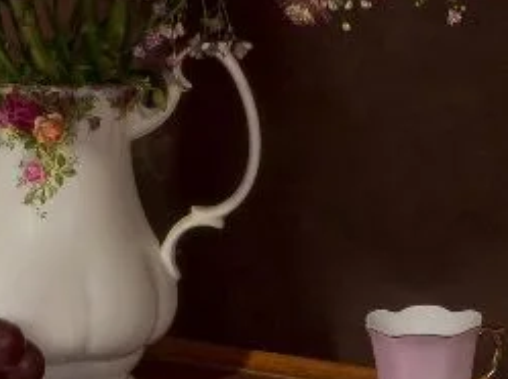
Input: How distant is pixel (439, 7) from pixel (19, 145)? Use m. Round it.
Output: 0.3
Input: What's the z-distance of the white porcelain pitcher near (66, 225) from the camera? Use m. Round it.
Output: 1.8
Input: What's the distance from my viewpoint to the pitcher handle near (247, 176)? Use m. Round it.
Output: 1.9
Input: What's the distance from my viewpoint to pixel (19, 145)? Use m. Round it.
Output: 1.8
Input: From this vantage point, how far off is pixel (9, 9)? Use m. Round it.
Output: 1.8
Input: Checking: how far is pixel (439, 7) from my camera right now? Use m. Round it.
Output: 1.9
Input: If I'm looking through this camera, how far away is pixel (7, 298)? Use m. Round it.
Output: 1.8
